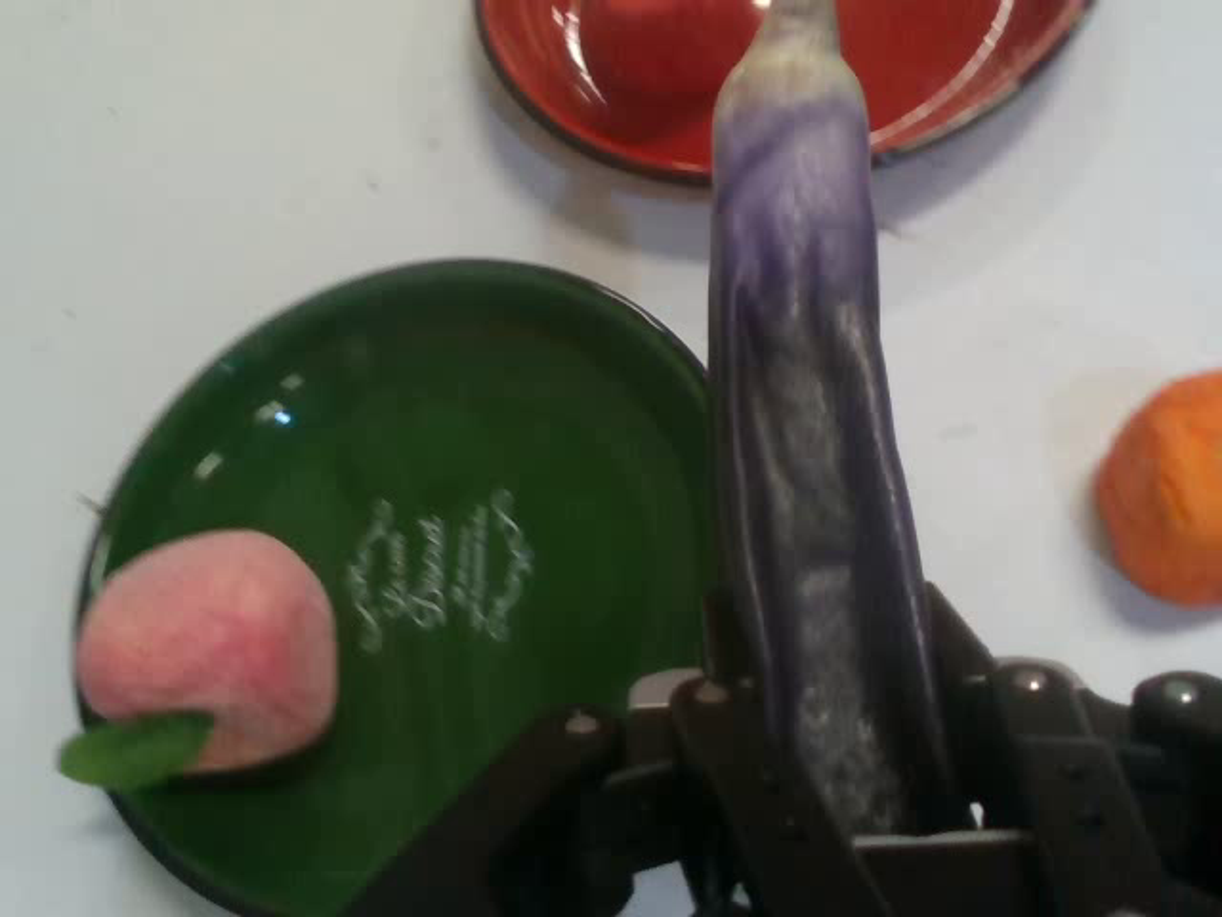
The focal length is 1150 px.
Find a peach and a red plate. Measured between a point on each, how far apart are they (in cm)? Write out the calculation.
Peach: at (201, 650), depth: about 32.6 cm
Red plate: at (957, 96), depth: about 42.3 cm
Gap across the image: about 30.4 cm
Depth gap = 42.3 - 32.6 = 9.7 cm
Straight-line distance = sqrt(gap across the image^2 + depth gap^2) = sqrt(30.4^2 + 9.7^2) = 31.9 cm
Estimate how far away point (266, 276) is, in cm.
46.6
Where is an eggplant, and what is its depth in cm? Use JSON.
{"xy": [810, 478], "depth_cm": 17.5}
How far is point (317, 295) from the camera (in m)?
0.42
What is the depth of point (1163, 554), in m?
0.33
